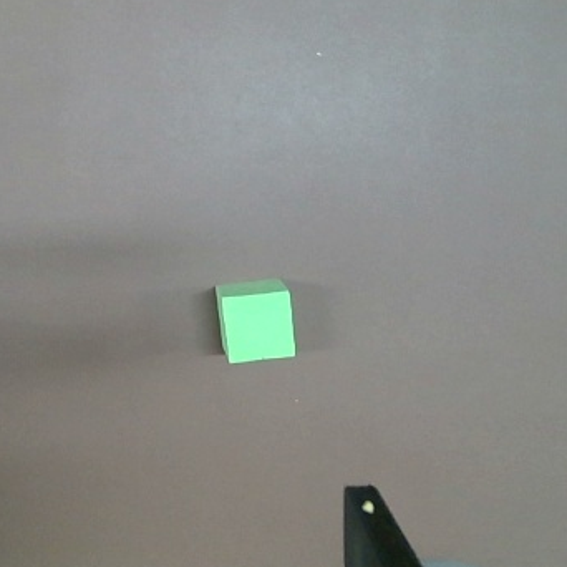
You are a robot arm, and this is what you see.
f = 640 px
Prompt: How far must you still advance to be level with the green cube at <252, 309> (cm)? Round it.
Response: about 39 cm

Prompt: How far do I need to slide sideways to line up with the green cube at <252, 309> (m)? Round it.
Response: 0.06 m right

